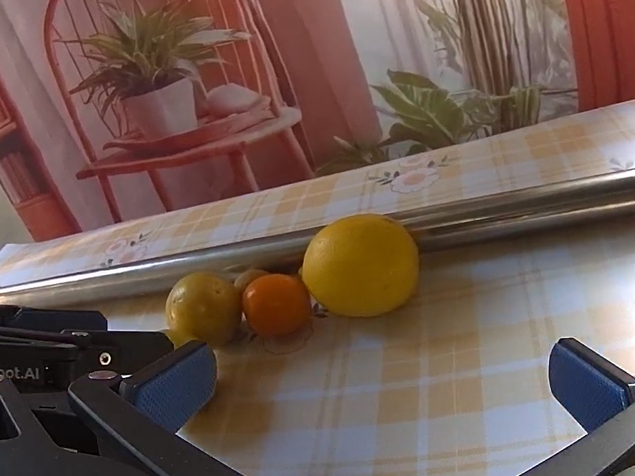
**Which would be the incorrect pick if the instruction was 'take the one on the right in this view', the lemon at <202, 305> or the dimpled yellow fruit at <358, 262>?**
the lemon

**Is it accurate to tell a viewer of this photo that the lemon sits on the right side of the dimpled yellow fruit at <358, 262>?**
no

